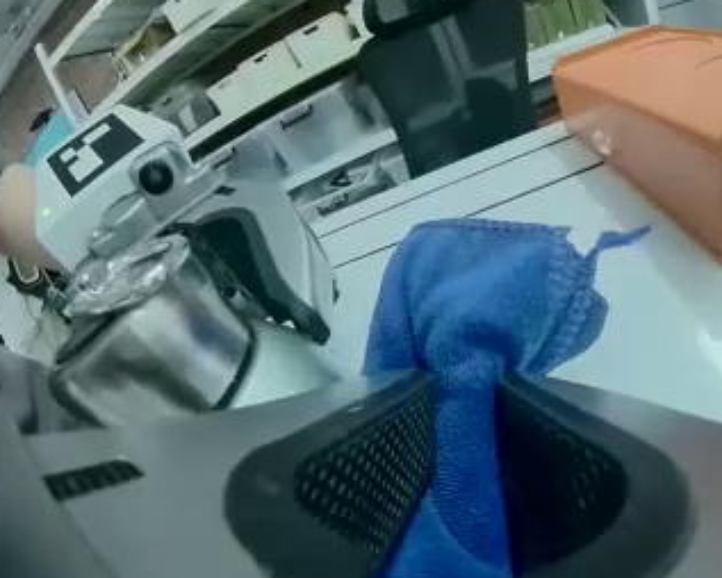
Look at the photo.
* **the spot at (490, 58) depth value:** 74.1 centimetres.
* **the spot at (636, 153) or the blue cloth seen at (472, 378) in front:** The blue cloth seen at (472, 378).
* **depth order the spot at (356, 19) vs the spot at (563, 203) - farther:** The spot at (356, 19).
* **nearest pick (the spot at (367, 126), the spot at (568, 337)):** The spot at (568, 337).
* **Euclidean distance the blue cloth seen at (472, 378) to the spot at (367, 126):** 167.0 centimetres.
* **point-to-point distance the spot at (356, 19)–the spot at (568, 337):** 164.5 centimetres.
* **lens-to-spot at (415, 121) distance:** 95.9 centimetres.
